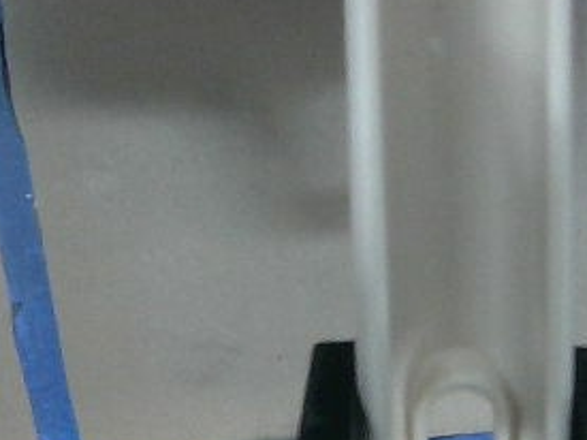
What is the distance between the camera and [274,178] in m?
0.229

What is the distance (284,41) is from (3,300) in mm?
89

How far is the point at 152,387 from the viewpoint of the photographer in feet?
0.806

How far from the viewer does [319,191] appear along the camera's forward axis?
23.0 centimetres

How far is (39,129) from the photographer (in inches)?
8.84

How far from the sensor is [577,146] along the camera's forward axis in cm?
22.8

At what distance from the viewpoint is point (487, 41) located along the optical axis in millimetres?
148

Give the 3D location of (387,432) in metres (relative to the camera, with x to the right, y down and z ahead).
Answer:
(0.014, 0.032, 0.148)

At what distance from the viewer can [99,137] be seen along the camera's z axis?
0.740 ft

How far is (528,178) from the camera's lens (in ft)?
0.485

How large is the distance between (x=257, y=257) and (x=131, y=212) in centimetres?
3.1

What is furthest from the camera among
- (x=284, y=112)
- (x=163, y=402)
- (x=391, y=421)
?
(x=163, y=402)

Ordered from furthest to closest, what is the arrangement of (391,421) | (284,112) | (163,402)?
(163,402) → (284,112) → (391,421)

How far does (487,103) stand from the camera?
0.150 metres

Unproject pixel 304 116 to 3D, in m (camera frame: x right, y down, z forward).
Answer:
(0.002, -0.024, 0.225)

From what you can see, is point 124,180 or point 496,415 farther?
point 124,180

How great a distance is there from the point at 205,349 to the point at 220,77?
0.218 ft

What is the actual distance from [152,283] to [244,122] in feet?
0.146

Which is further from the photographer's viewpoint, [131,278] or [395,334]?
[131,278]

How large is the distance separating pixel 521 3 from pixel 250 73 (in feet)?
0.287

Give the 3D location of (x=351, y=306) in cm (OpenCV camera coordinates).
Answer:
(1.4, 2.1, 24.0)

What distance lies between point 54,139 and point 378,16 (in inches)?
4.10
